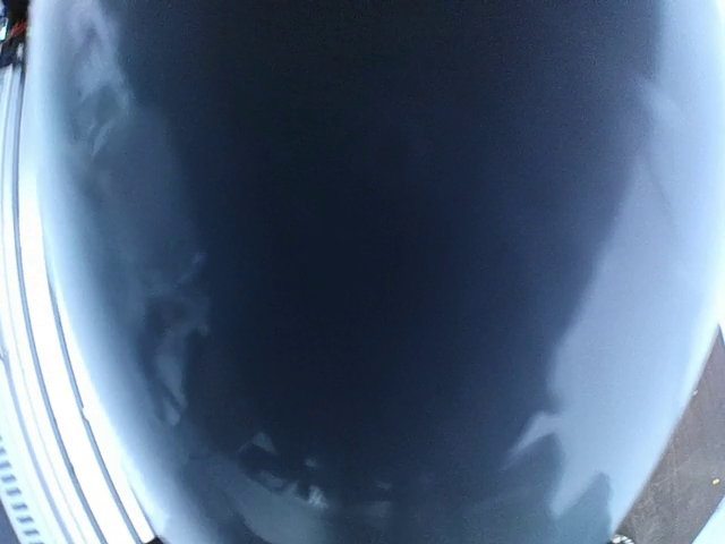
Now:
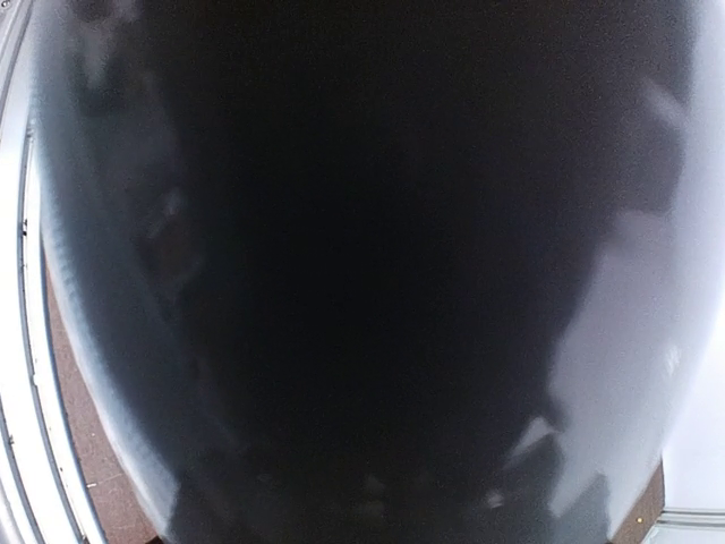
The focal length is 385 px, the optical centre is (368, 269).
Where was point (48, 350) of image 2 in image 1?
[91, 388]
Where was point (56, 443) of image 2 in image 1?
[109, 466]
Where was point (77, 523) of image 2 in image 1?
[135, 531]
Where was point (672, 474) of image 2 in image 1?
out of view
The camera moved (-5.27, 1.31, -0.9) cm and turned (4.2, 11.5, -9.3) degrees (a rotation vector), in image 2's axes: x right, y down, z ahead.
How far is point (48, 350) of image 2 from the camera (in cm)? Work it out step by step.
Same point in image 1: (91, 388)
Lens distortion: too large to triangulate
Depth ≈ 17.6 cm
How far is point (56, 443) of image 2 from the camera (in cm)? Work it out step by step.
Same point in image 1: (109, 466)
Lens distortion: too large to triangulate
Depth ≈ 16.2 cm
